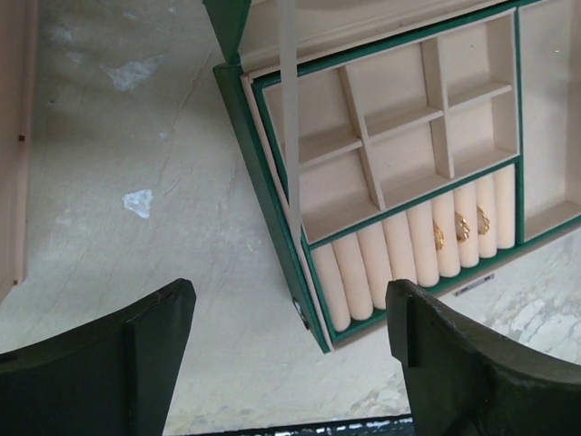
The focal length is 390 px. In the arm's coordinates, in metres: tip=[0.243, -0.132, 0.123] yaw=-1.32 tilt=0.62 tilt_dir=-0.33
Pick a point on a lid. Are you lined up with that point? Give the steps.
Lid: at (337, 23)
Where the gripper would land if it went straight down: (237, 207)
Offset right in the image ≈ 0.038 m
Offset up in the image ≈ 0.100 m
Image right, in the arm's axes = (cos(yaw), sin(yaw)) = (cos(-1.32), sin(-1.32)) = (0.248, -0.969)
Image up, in the arm's axes = (-sin(yaw), cos(yaw)) = (0.969, 0.248)
Move = offset right × image right + offset up × image up = 0.038 × (0.248, -0.969) + 0.100 × (0.969, 0.248) = (0.106, -0.012) m
Goal = tip + move = (0.243, -0.132) + (0.106, -0.012) = (0.349, -0.144) m
Distance to move = √(0.106² + (-0.012)²) = 0.107 m
Lined up (within 0.02 m)? 0.107 ≥ 0.02, so no
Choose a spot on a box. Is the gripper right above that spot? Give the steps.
Box: at (420, 117)
Where the gripper would land if it went straight down: (237, 207)
Offset right in the image ≈ 0.094 m
Offset up in the image ≈ 0.056 m
Image right, in the arm's axes = (cos(yaw), sin(yaw)) = (cos(-1.32), sin(-1.32)) = (0.248, -0.969)
Image up, in the arm's axes = (-sin(yaw), cos(yaw)) = (0.969, 0.248)
Move = offset right × image right + offset up × image up = 0.094 × (0.248, -0.969) + 0.056 × (0.969, 0.248) = (0.078, -0.077) m
Goal = tip + move = (0.243, -0.132) + (0.078, -0.077) = (0.321, -0.209) m
Distance to move = √(0.078² + (-0.077)²) = 0.110 m
Lined up (within 0.02 m)? 0.110 ≥ 0.02, so no
